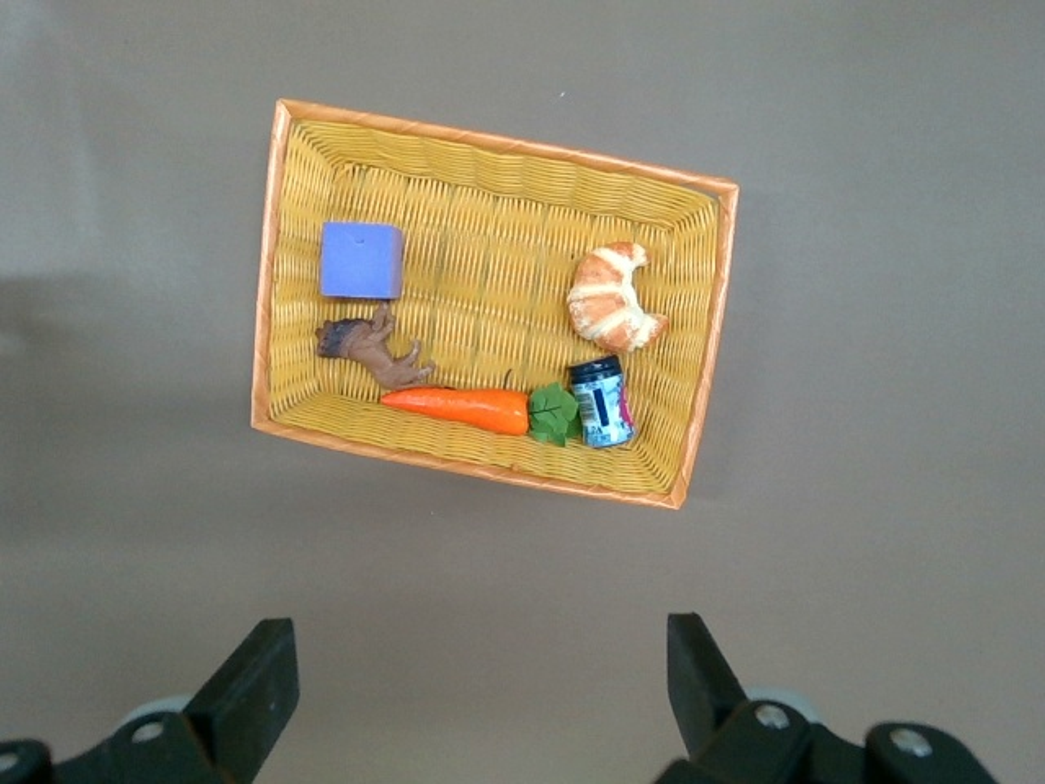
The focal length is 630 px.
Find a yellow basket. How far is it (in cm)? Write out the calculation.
Pixel: (293, 245)
Edge pixels: (263, 266), (716, 347)
Size in pixels = sqrt((716 - 263)^2 + (347 - 266)^2) = 460 px
Actual size: about 39.5 cm
Depth = focal length * actual size / size in pixels = 630 * 39.5 / 460 = 54.1 cm
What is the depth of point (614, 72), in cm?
57.6
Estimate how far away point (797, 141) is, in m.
0.579
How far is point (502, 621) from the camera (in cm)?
64.0
